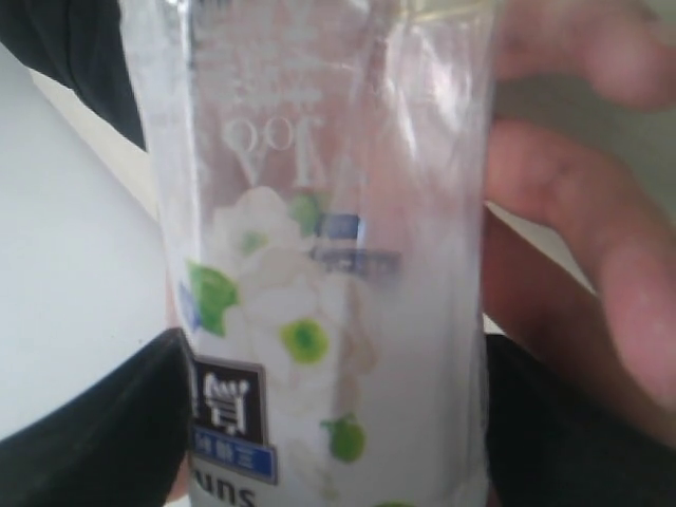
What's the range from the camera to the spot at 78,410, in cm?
around 8.1 centimeters
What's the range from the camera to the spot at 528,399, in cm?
around 9.2 centimeters
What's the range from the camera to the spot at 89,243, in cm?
around 49.0 centimeters
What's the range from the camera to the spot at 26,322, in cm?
around 43.8 centimeters
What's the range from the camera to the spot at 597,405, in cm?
around 8.6 centimeters
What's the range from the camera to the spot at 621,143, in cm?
around 12.8 centimeters
